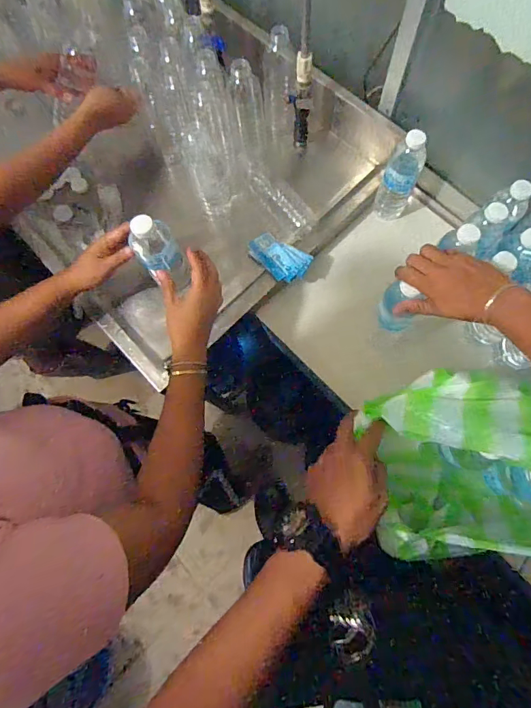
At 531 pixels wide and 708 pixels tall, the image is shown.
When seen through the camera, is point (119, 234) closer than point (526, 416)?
No

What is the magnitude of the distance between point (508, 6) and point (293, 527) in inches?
26.07

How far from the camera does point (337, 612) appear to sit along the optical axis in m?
0.391

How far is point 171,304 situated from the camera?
0.572 metres

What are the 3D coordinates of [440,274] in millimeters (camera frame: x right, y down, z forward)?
(231, -107, 502)

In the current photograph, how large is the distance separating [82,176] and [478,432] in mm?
805

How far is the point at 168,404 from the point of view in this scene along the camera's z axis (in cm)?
55.6

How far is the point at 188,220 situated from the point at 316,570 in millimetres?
711

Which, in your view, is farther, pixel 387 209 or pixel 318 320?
pixel 318 320

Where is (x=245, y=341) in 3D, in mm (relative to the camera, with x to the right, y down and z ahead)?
(-31, -28, 682)

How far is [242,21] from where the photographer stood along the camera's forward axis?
725mm

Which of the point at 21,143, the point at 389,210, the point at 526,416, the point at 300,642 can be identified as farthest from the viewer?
the point at 21,143

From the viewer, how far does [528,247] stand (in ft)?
1.792

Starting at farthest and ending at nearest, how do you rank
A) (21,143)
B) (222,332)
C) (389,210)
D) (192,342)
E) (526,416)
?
(21,143) → (389,210) → (222,332) → (192,342) → (526,416)

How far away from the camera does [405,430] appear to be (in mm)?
478

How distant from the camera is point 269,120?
75.6 centimetres

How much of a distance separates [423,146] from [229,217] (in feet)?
1.193

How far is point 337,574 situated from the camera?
16.04 inches

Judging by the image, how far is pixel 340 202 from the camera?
73.4 centimetres

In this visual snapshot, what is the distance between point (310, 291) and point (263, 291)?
33.0 cm

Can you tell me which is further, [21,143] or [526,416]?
[21,143]

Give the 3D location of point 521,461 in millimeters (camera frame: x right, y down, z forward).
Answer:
(284, 114, 447)

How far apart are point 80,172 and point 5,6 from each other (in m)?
0.318
